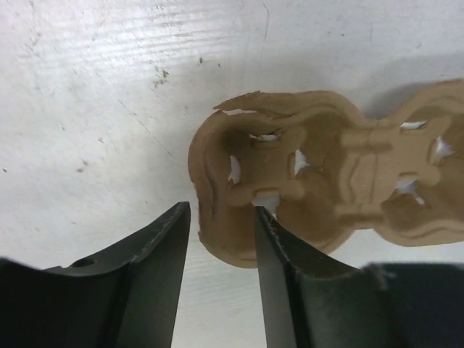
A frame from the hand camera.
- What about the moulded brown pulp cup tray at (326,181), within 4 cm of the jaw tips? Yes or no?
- No
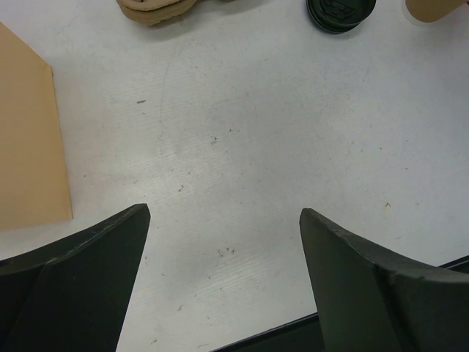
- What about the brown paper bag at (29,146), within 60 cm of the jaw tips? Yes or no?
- Yes
